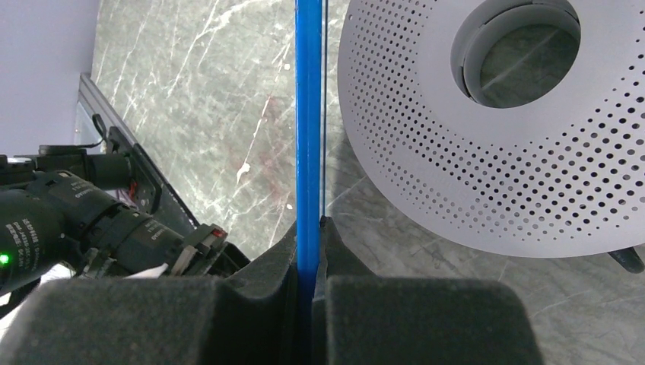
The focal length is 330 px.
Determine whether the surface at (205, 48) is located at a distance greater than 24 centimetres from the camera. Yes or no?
Yes

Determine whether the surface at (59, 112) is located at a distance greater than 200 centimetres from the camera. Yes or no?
No

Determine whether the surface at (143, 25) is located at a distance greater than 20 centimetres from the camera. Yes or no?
Yes

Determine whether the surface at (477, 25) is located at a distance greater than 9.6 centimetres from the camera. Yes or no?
Yes

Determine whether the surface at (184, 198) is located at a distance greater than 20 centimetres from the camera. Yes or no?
Yes

